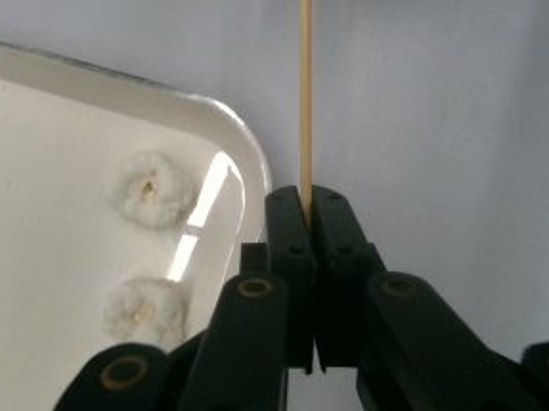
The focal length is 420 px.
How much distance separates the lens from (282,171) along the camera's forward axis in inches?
5.25

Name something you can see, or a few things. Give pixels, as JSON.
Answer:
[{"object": "thin wooden skewer", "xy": [307, 83]}]

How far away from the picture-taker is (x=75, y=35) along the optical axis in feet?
0.460

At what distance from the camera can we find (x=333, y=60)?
13.6cm

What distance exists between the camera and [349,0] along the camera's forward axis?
0.137m

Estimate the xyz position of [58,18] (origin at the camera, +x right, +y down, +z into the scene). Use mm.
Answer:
(-76, -66, 141)

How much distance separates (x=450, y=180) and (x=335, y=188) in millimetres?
35

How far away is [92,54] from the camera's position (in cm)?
13.9

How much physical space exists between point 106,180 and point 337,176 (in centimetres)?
7.4

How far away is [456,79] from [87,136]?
0.397 ft

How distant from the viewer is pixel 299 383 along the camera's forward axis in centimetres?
12.7

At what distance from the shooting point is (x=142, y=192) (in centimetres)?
12.3

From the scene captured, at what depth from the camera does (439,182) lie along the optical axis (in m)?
0.131

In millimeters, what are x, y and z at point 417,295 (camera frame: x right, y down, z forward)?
(23, 14, 68)

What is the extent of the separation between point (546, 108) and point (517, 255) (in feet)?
0.154
